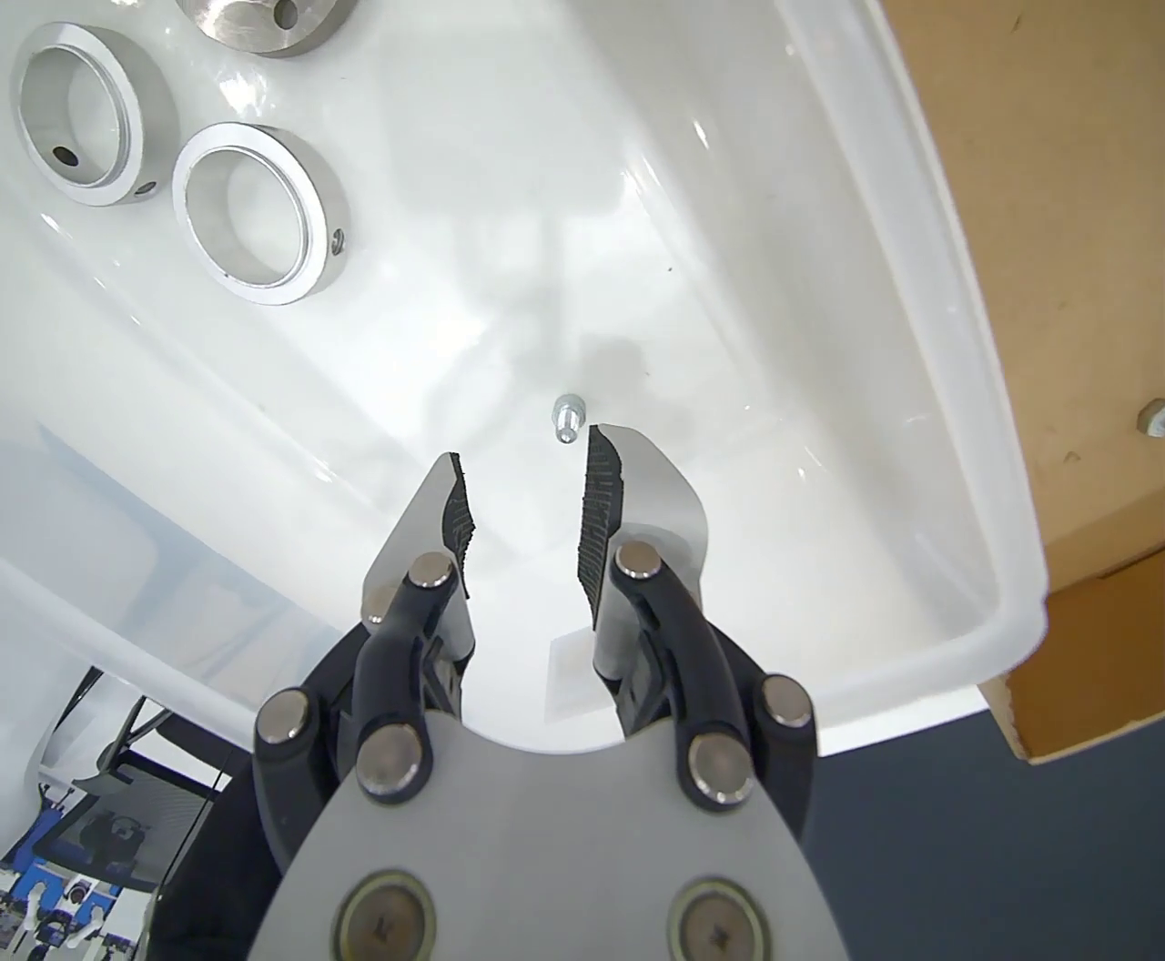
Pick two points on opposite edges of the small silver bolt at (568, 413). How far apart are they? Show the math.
True size ≈ 1.8 cm
Edges: (568, 394), (568, 443)
Size in the image = 443 - 394 = 49 px
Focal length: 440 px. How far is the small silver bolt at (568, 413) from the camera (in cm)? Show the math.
Depth = focal length · true size / size in the image = 440 · 1.8 / 49 = 16.2 cm
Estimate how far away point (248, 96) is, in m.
0.12
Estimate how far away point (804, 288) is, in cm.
13.1
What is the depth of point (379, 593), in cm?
8.5
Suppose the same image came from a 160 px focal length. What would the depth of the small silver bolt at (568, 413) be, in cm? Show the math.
Depth = focal length · true size / size in the image = 160 · 1.8 / 49 = 5.9 cm
